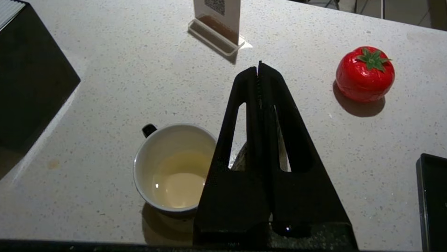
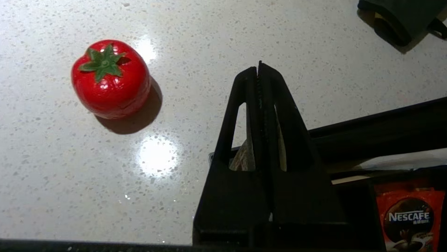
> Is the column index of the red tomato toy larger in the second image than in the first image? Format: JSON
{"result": "no"}
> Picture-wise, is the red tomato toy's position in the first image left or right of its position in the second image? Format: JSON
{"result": "right"}
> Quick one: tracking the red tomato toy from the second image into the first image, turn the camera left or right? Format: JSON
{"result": "right"}
